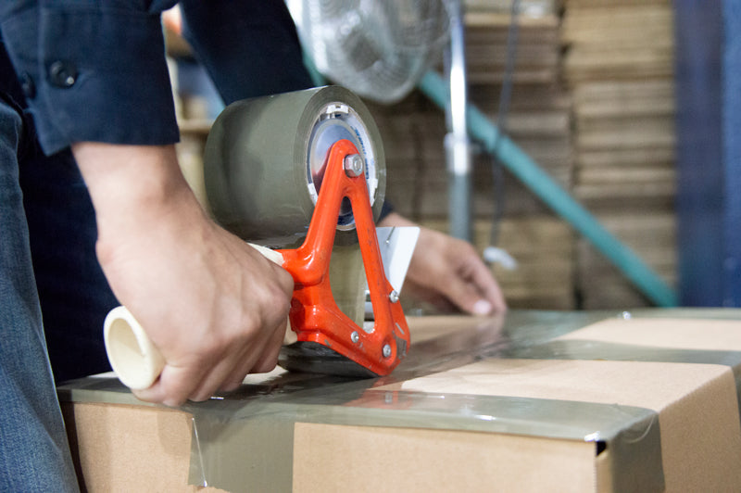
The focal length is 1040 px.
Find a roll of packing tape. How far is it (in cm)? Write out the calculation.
Location: (285, 162)
Opposite edges: (209, 203), (370, 116)
Span in pixels = sqrt((370 - 209)^2 + (203 - 116)^2) = 183 px
Real span ≈ 11.8 cm
Distance = focal length * real span / span in pixels = 1040 * 11.8 / 183 = 67.1 cm
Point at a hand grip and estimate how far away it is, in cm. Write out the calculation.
Location: (140, 346)
Opposite edges: (110, 364), (270, 249)
Span in pixels = sqrt((270 - 110)^2 + (364 - 249)^2) = 197 px
Real span ≈ 11.2 cm
Distance = focal length * real span / span in pixels = 1040 * 11.2 / 197 = 59.1 cm
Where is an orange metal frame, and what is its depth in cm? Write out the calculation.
Location: (316, 277)
Opposite edges: (332, 145), (360, 364)
Span in pixels = sqrt((360 - 332)^2 + (364 - 145)^2) = 221 px
Real span ≈ 14.0 cm
Distance = focal length * real span / span in pixels = 1040 * 14.0 / 221 = 65.9 cm
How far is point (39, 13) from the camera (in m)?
0.573
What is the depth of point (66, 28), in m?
0.573
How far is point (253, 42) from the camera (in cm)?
84.3
